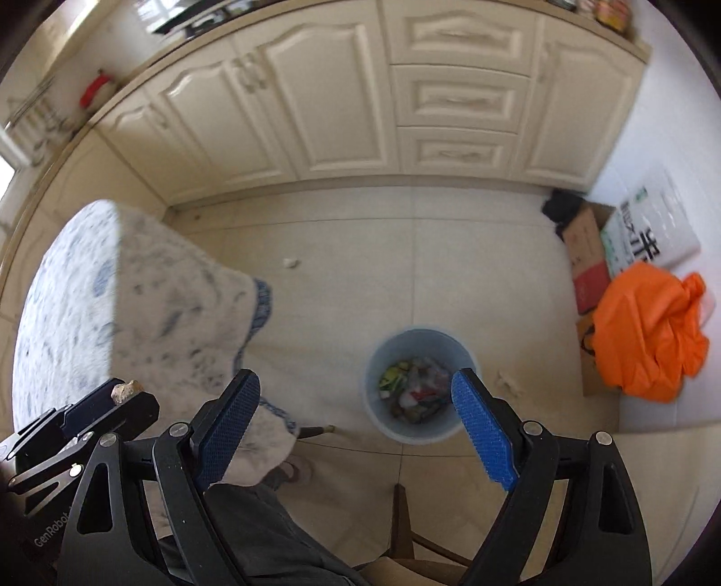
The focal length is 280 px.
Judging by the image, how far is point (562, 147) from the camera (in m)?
0.611

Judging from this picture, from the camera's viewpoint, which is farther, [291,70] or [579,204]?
[579,204]

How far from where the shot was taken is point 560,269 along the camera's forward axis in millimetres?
747

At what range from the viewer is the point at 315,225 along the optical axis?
0.977 meters

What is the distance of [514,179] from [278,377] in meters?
1.045

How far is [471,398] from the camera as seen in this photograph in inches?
3.58

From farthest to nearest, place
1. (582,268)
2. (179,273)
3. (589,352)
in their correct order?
(582,268) > (589,352) > (179,273)

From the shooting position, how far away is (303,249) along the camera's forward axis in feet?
3.111

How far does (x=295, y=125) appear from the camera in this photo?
739mm

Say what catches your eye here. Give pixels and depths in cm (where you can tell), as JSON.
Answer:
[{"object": "tiled floor", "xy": [343, 280], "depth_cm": 87.4}, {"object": "fuzzy speckled counter", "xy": [68, 307]}, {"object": "round grey-blue plastic bin", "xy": [422, 383], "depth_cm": 66.1}]

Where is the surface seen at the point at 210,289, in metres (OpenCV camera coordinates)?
(-0.155, -0.006, 0.272)

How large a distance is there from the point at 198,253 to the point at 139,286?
107 mm

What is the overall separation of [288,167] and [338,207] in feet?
0.799

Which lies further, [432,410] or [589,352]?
[432,410]

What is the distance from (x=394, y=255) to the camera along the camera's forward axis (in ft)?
2.865

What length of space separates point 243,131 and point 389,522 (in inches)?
50.38

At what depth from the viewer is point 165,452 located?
0.056 metres

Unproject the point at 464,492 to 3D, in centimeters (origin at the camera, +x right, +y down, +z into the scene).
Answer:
(30.0, 53.7, 57.0)
